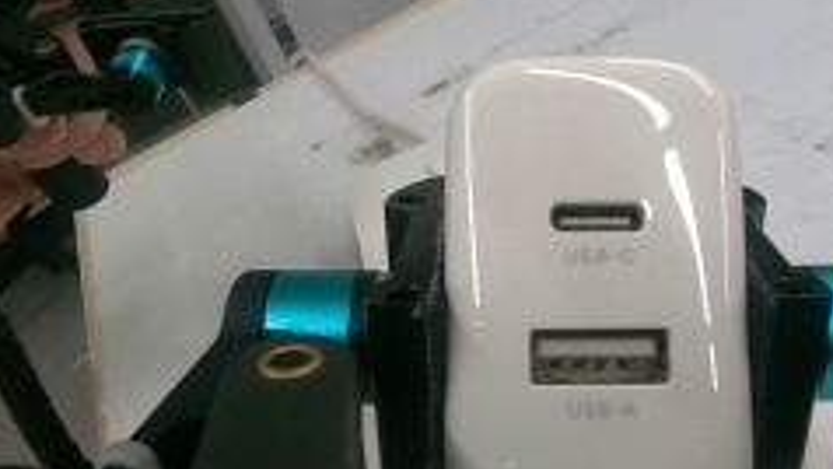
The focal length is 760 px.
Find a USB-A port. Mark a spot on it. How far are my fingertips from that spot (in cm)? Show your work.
Where the fingertips would meet: pixel (566, 323), depth ≈ 11.2 cm
USB-A port: pixel (582, 358), depth ≈ 8.6 cm
Ahead = object depth - fingertip depth = 8.6 - 11.2 = -2.6 cm
Right of the fingertips ≈ 0.0 cm
Down from the fingertips ≈ 0.3 cm
Total distance = √(ahead² + right² + down²) = √((-2.6)² + 0.0² + 0.3²) = 2.6 cm
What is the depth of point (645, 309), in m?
0.087
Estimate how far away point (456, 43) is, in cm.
50.6
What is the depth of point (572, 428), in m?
0.086
